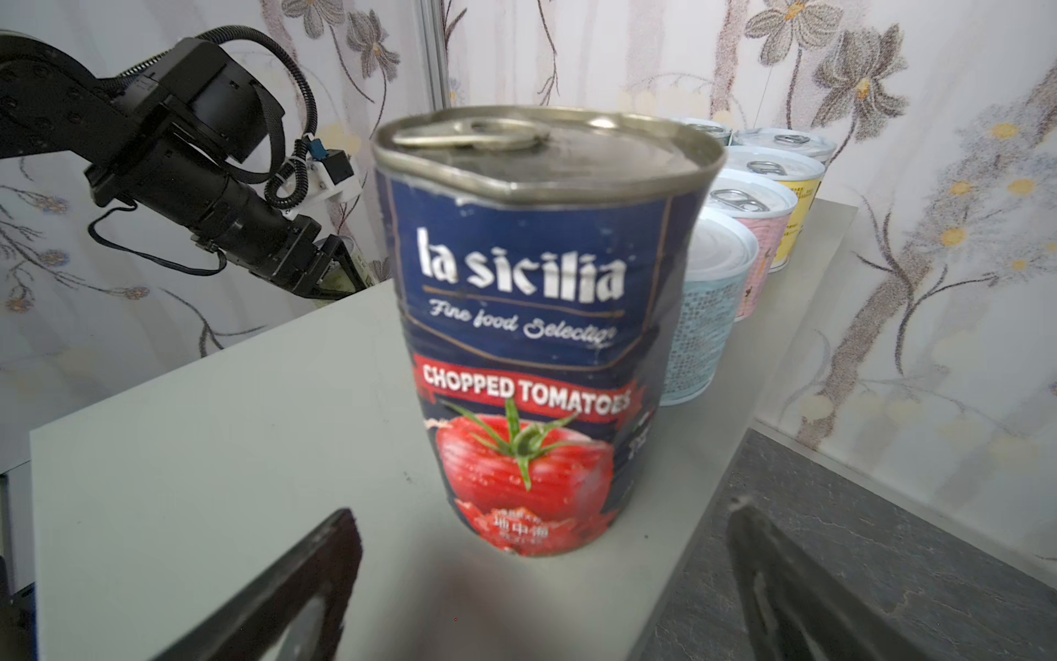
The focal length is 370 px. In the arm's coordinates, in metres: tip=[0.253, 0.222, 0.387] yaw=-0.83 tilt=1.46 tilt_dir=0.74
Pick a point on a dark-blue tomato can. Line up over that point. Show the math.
Dark-blue tomato can: at (533, 342)
Going straight down, the gripper lands at: (538, 530)
Offset right in the picture ≈ -0.001 m
Offset up in the picture ≈ 0.006 m
Picture right, in the arm's axes = (cos(yaw), sin(yaw)) = (cos(-0.83), sin(-0.83)) = (0.675, -0.738)
Picture up, in the arm's axes = (-sin(yaw), cos(yaw)) = (0.738, 0.675)
Move = offset right * picture right + offset up * picture up = -0.001 * (0.675, -0.738) + 0.006 * (0.738, 0.675) = (0.004, 0.005) m
New position = tip + move = (0.253, 0.222) + (0.004, 0.005) = (0.257, 0.227) m
Length of the move = sqrt(0.004^2 + 0.005^2) = 0.006 m
Lined up already (within 0.02 m)? 0.006 < 0.02, so yes
